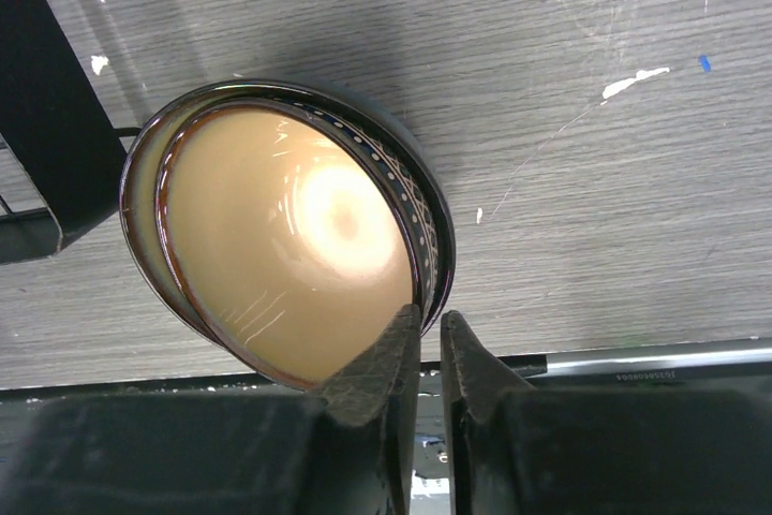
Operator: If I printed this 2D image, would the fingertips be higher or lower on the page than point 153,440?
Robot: In the 2D image, the fingertips appear higher than point 153,440.
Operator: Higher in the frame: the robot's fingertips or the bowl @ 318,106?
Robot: The bowl @ 318,106 is higher in the frame.
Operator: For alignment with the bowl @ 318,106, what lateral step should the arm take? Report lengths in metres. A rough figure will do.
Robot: Approximately 0.03 m left.
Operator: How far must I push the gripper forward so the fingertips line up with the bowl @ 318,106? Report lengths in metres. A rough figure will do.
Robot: Approx. 0.04 m.
